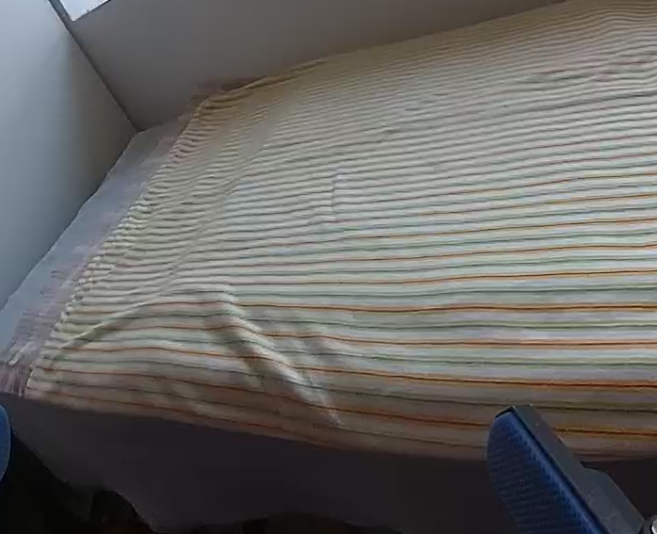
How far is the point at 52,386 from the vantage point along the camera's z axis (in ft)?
1.29

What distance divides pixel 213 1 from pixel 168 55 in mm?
113

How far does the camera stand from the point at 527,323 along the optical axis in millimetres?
243

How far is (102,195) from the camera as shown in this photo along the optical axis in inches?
24.91

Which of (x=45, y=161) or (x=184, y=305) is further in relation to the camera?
(x=45, y=161)

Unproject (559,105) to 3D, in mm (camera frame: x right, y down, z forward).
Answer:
(155, -103, 350)

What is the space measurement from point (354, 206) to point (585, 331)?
0.587ft

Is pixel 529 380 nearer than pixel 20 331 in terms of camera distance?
Yes

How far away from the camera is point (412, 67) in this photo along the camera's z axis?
492 mm

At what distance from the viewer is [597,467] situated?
209 millimetres

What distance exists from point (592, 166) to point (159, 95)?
2.040ft

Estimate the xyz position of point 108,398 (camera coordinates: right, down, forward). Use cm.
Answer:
(-14.1, 8.8, 35.3)

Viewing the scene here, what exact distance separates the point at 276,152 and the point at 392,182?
144 mm

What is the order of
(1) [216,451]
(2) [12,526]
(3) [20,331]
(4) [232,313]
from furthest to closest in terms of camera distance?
(2) [12,526], (3) [20,331], (1) [216,451], (4) [232,313]

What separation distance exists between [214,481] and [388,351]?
0.23m

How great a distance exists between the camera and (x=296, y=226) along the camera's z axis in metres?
0.38

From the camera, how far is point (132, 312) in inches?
15.27

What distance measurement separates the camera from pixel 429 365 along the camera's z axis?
0.830ft

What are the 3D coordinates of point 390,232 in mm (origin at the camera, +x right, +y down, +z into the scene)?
(35, -20, 331)

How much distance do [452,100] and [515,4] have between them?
0.19 meters

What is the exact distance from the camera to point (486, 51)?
459mm

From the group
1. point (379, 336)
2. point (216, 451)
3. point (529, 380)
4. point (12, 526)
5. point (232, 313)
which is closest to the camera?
point (529, 380)

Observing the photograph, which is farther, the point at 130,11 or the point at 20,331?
the point at 130,11
